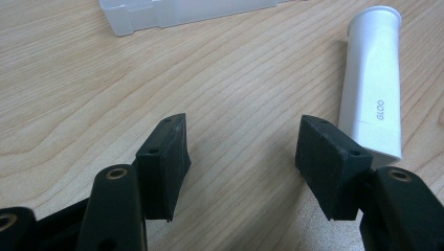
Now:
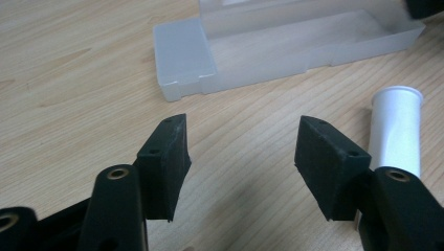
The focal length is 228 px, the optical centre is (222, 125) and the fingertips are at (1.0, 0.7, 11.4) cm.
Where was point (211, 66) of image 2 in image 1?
out of view
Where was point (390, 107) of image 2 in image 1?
[367, 28]
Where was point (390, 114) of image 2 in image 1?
[367, 36]
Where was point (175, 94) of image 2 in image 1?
[125, 25]
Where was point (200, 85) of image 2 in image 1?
[155, 15]
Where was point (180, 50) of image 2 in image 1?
out of view
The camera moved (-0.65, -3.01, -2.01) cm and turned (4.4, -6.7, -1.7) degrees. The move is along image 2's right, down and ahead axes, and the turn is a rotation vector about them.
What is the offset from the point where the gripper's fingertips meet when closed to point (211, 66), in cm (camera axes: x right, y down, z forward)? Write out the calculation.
In image 1: out of view, so can't triangulate
Depth by eye ≈ 17.1 cm
Right of the camera = (x - centre x) × depth / focal length = (211 - 222) × 17.1 / 228 = -0.8 cm
Down from the camera = (y - centre y) × depth / focal length = (66 - 125) × 17.1 / 228 = -4.4 cm
From the fingertips = (right, down, depth) - fingertips = (-0.8, -4.4, 17.1) - (1.0, 0.7, 11.4) = (-1.8, -5.1, 5.7) cm
Is that point where the fingertips would close? no
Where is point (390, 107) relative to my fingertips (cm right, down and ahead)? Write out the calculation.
In image 1: (367, 28)
Lens distortion: small
Without the rotation = (367, 28) rotated by (-4.4, 6.7, 1.7) degrees = (405, 46)
Disparity in y = 46 - 107 = -61 px
Pixels from centre = 46 - 125 = -79 px
Depth = (focal length × move down - pixels from centre × move ahead) / disparity = (228 × (-3.01) - (-79) × (-2.01)) / (-61) = (-686.28 - 158.79) / (-61) = -845.07 / (-61) = 13.9 cm
Right of the camera ≈ 10.4 cm
Down from the camera ≈ -1.1 cm
From the fingertips = (right, down, depth) - fingertips = (10.4, -1.1, 13.9) - (1.0, 0.7, 11.4) = (9.4, -1.8, 2.5) cm
Is that point where the fingertips would close? no
